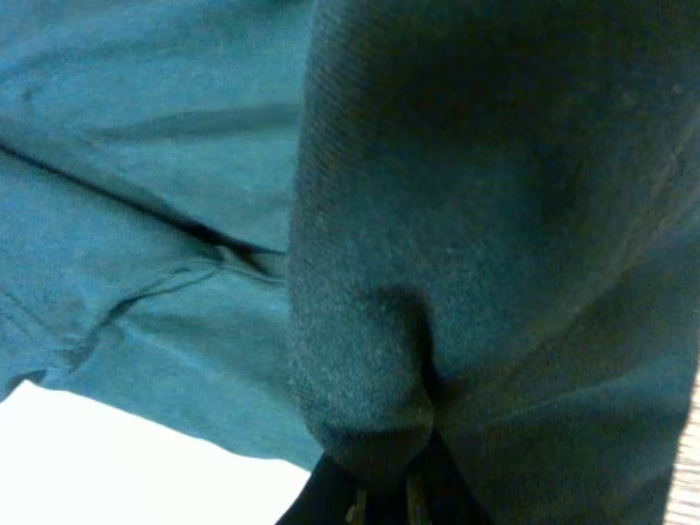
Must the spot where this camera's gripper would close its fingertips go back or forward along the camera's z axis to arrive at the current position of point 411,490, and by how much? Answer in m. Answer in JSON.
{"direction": "back", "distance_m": 0.033}

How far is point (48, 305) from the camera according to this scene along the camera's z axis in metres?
0.185

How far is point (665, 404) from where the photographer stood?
0.468 ft

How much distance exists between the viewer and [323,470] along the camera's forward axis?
0.220 ft

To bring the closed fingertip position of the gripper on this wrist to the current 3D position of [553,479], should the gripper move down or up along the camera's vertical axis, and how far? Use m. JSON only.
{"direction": "down", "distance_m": 0.036}

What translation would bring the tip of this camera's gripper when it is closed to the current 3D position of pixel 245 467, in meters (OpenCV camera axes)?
(-0.055, 0.061, 0.130)

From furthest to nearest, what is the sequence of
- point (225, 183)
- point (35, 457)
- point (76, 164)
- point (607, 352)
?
1. point (35, 457)
2. point (76, 164)
3. point (225, 183)
4. point (607, 352)

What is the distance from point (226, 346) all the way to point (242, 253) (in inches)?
1.44

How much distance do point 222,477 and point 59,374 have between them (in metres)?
0.088

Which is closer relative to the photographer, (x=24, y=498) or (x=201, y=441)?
(x=201, y=441)

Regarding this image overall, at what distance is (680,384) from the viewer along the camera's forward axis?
0.141m

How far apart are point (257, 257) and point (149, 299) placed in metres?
0.047

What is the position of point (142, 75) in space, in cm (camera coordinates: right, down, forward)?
(-7.2, -6.6, 17.0)

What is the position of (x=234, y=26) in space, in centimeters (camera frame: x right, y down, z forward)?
(-3.7, -7.5, 15.2)

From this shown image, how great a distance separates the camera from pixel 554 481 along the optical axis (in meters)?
0.149

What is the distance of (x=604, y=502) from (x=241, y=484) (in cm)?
15.9

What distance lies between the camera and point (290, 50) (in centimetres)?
14.7

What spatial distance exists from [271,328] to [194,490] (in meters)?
0.126

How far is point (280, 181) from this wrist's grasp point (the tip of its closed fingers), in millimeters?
92

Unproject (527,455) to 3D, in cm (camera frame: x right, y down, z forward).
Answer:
(5.7, 6.2, 14.7)

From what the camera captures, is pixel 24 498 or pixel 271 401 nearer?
pixel 271 401

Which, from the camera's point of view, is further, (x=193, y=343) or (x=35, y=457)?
(x=35, y=457)

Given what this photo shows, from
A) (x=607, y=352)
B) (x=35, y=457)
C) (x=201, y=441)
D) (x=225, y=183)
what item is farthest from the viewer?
(x=35, y=457)

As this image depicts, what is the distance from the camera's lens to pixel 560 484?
149mm

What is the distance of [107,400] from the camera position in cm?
22.4

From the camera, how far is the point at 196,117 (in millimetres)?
166

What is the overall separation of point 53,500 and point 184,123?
0.254 metres
